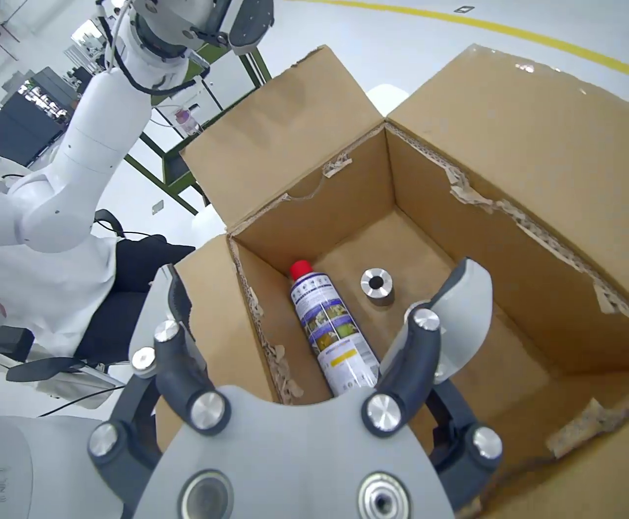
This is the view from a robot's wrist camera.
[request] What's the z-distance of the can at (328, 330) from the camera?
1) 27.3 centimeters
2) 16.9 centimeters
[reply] 1) 27.3 centimeters
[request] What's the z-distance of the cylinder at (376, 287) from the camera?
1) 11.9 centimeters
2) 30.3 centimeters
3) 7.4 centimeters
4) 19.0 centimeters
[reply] 2) 30.3 centimeters
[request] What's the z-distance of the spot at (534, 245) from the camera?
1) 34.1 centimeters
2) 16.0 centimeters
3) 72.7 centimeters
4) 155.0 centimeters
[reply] 2) 16.0 centimeters
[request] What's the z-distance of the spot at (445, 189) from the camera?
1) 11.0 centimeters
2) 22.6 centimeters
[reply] 2) 22.6 centimeters
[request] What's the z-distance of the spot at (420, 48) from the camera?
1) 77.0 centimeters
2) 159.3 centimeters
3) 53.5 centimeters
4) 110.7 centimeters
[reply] 2) 159.3 centimeters
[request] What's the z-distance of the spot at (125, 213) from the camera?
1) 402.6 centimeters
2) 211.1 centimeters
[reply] 2) 211.1 centimeters
